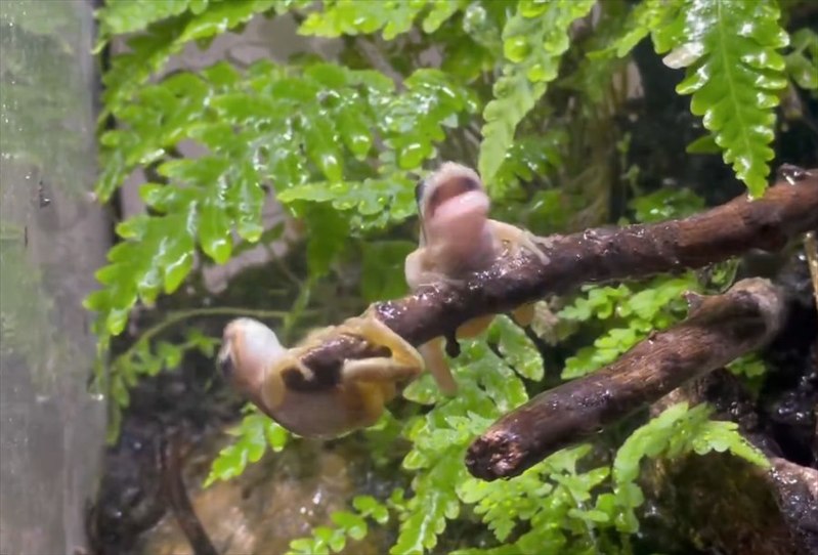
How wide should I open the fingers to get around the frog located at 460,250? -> About 2 centimetres across.
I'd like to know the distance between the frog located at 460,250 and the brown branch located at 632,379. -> My estimate is 3 centimetres.
